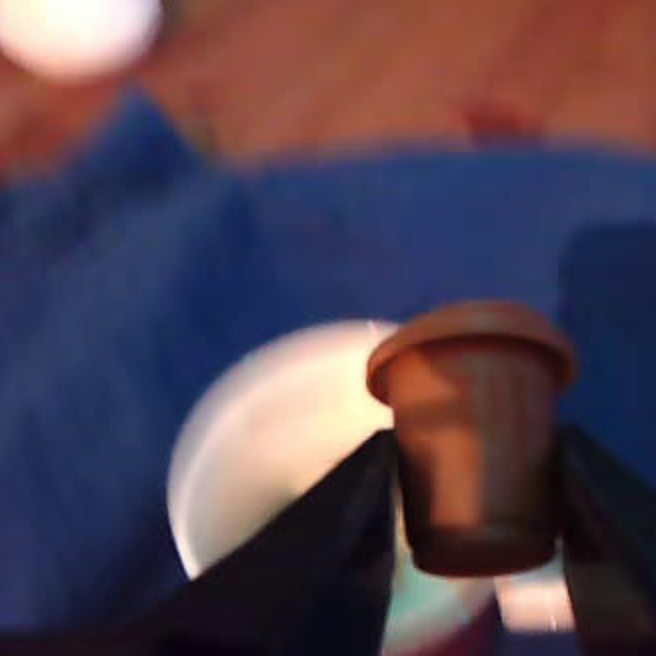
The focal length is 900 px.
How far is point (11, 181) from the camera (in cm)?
36.1
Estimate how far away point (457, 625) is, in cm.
19.3
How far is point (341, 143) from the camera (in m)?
0.42
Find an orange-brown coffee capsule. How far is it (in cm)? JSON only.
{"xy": [473, 429], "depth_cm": 11.2}
